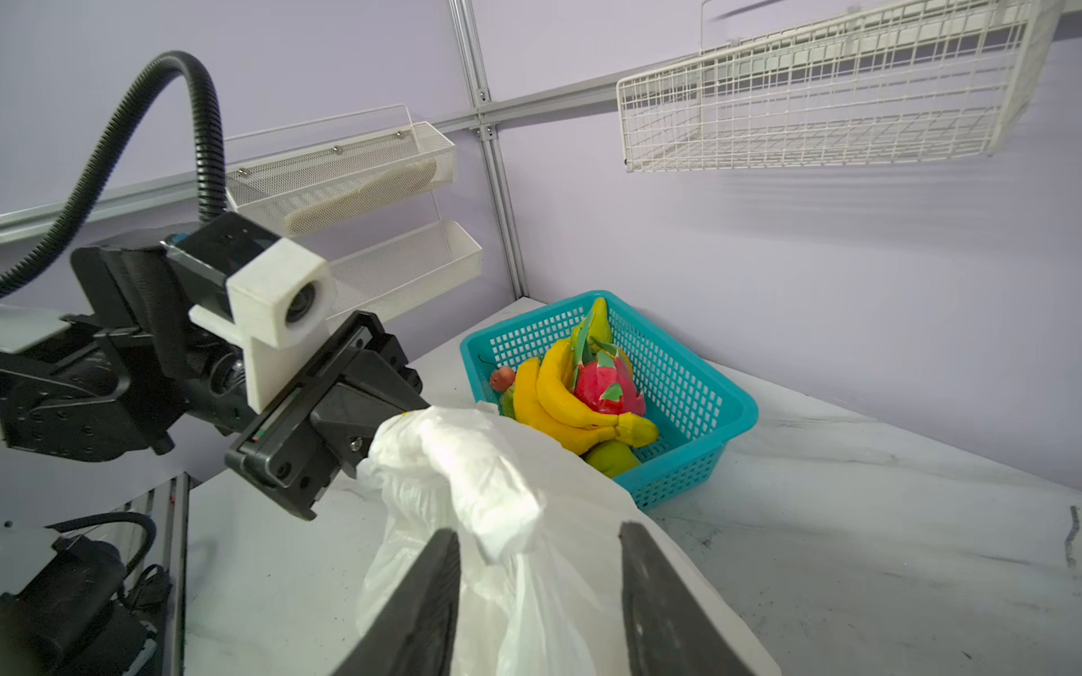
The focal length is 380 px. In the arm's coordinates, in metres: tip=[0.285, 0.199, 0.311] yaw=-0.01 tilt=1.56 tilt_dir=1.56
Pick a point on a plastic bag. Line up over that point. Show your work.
Plastic bag: at (464, 470)
Spot straight below the gripper: (530, 543)
Error right in the image ≈ -0.018 m
Error up in the image ≈ 0.017 m
Image right, in the arm's axes = (cos(yaw), sin(yaw)) = (cos(-0.01), sin(-0.01)) = (1.000, -0.010)
Image up, in the arm's axes = (-sin(yaw), cos(yaw)) = (0.010, 1.000)
Move = error right · image right + error up · image up = -0.018 · (1.000, -0.010) + 0.017 · (0.010, 1.000) = (-0.018, 0.017) m
Goal = tip + move = (0.285, 0.199) + (-0.018, 0.017) = (0.267, 0.216) m
Length of the move = √((-0.018)² + 0.017²) = 0.025 m
Lined up to begin with (within 0.02 m)? 0.025 ≥ 0.02, so no
